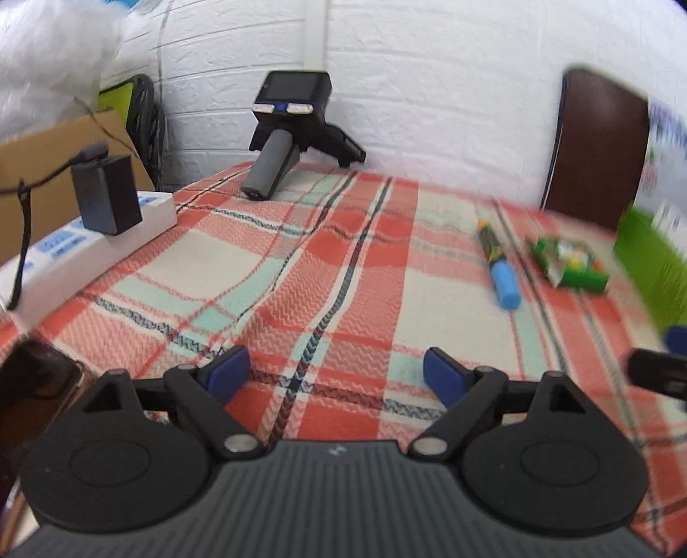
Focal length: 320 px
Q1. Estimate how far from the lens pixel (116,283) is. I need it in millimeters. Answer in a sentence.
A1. I'd say 190 mm.

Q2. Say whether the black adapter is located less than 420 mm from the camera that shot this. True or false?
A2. True.

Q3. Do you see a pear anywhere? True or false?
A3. False.

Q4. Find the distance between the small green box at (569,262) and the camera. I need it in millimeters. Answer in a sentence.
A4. The camera is 221 mm from the small green box at (569,262).

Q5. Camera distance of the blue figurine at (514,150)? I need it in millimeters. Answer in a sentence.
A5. The camera can't see the blue figurine from here.

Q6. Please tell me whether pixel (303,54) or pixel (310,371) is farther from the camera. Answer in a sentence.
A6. I think pixel (303,54).

